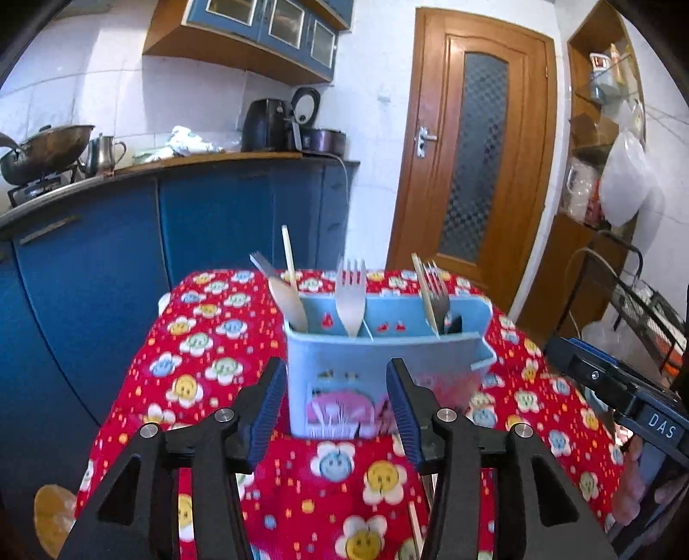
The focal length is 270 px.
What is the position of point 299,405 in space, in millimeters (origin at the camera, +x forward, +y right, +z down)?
(191, -30, 84)

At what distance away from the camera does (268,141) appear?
1.017m

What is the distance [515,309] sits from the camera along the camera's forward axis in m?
1.381

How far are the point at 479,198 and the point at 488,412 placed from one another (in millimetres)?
1374

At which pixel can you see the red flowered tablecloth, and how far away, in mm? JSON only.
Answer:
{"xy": [202, 343], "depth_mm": 288}

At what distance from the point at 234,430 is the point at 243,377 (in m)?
0.205

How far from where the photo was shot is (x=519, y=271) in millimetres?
1310

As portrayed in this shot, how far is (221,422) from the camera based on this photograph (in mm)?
70

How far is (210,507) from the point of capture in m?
0.040

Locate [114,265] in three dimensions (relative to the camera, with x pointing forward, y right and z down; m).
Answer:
(0.430, -0.494, -0.066)

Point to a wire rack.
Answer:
(636, 301)

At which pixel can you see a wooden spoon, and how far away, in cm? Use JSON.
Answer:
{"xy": [289, 301], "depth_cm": 17.5}

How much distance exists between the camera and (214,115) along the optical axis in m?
0.974

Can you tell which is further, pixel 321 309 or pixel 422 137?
pixel 422 137

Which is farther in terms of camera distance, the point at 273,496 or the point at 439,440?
the point at 273,496

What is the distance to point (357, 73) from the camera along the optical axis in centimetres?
119.1

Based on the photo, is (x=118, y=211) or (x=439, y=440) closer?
(x=439, y=440)

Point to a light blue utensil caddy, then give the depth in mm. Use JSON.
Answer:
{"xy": [379, 366], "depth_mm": 175}

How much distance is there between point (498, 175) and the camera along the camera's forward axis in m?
1.162

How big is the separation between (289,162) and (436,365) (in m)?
0.951

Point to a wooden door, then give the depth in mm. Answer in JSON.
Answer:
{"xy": [473, 151], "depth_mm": 1159}

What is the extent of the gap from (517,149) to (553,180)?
10.63 inches
